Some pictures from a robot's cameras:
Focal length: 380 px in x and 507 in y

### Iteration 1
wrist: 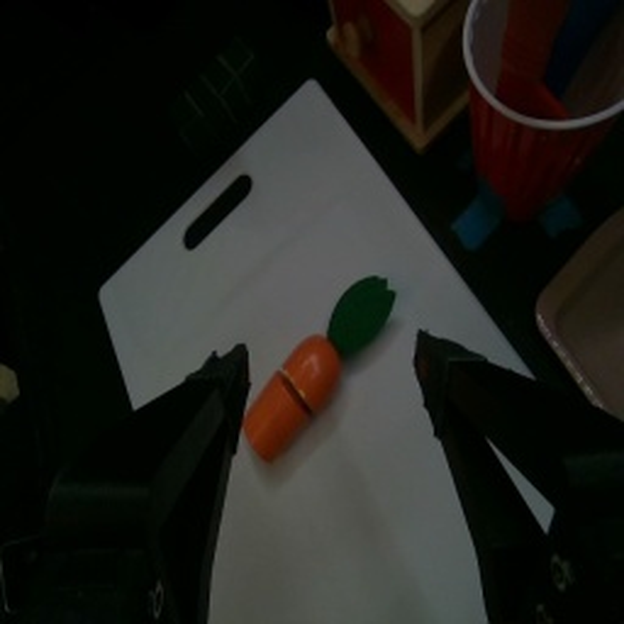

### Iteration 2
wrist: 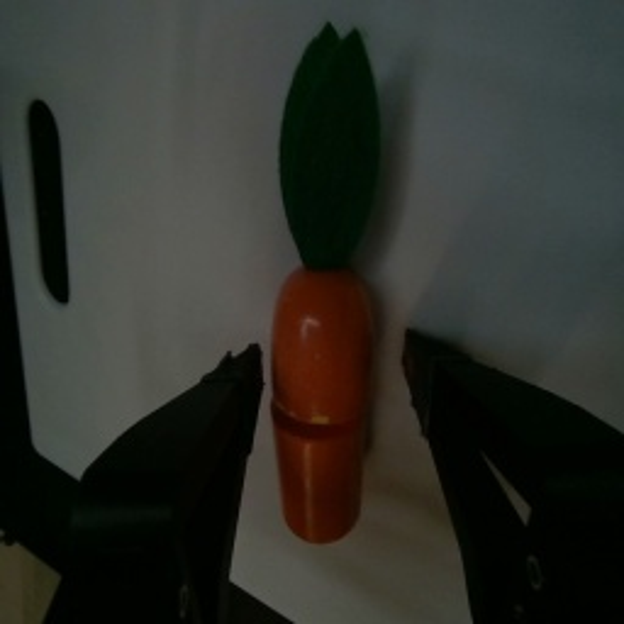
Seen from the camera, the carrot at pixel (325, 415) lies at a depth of 13 cm.
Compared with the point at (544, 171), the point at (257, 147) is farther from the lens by 3 cm.
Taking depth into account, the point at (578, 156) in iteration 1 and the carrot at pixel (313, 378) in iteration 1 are 19 cm apart.
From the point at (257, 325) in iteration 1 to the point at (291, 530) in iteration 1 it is 12 cm.
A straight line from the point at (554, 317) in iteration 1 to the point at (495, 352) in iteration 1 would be 4 cm long.
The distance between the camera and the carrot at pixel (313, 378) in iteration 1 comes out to 27 cm.
